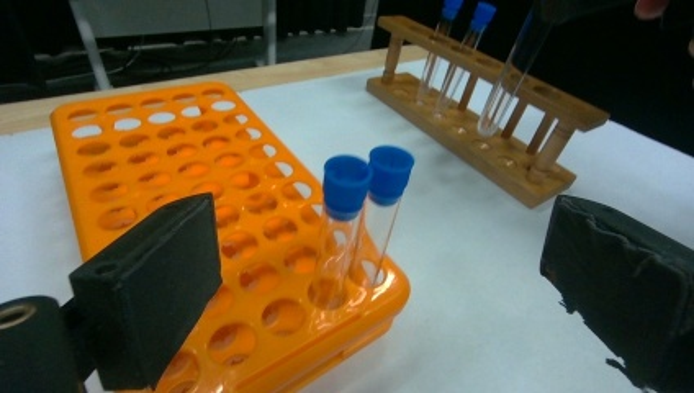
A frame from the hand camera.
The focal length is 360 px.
[request] Estimate how far from the lens the orange rack at (162, 164) is. (in cm) Number only.
[reply] 21.3
[request] Estimate how far from the lens the surface at (174, 123) is. (in cm) Number only.
[reply] 24.7
[request] Estimate how far from the lens the wooden rack at (509, 166) is. (in cm) Number only.
[reply] 32.9
[request] Estimate how far from the lens the surface at (342, 25) is. (in cm) Number only.
[reply] 250.9
[request] Estimate how far from the lens the surface at (256, 72) is. (in cm) Number only.
[reply] 48.1
[request] Estimate how far from the lens the surface at (153, 140) is. (in cm) Number only.
[reply] 23.0
[request] Which is closest to the camera between the surface at (493, 212) and the surface at (459, 357)?
[reply] surface at (459, 357)
